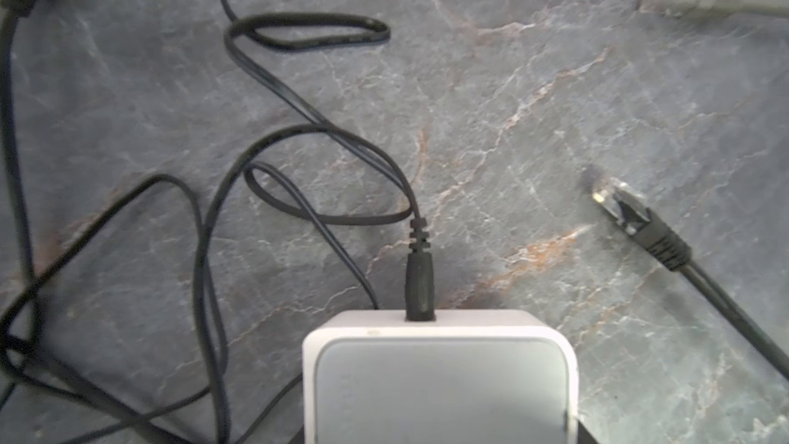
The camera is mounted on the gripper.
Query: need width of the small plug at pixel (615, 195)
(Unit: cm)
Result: 1.2cm
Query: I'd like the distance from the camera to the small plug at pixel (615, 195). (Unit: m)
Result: 0.122m
